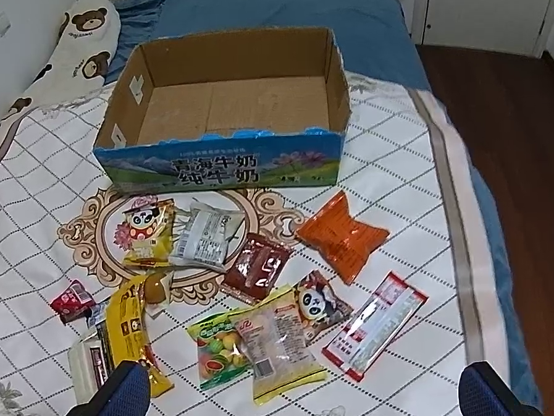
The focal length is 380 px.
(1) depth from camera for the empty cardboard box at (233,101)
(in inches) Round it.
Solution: 25 inches
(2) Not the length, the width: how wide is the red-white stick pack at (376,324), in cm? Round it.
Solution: 6 centimetres
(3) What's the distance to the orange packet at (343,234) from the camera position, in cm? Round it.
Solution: 53 centimetres
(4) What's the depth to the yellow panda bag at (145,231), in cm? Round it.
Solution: 56 centimetres
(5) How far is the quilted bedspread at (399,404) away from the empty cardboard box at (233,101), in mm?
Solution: 566 millimetres
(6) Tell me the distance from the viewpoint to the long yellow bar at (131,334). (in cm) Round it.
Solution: 47 centimetres
